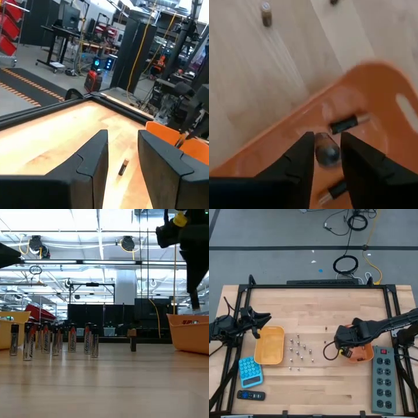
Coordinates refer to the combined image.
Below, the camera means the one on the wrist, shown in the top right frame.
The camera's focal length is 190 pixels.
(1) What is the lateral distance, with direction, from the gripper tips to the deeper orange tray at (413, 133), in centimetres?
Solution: That's 9.1 centimetres right.
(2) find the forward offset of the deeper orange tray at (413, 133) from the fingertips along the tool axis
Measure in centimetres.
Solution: 6.8 centimetres along the approach axis.
